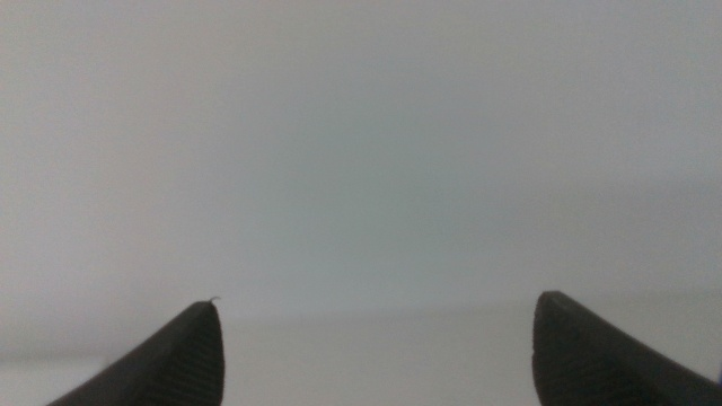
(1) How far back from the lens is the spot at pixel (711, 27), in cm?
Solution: ~60.9 cm
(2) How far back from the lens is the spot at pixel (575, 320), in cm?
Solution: ~9.9 cm
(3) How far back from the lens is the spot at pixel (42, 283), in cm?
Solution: ~62.2 cm
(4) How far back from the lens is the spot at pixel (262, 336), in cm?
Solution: ~65.7 cm
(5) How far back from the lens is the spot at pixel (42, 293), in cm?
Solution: ~62.7 cm
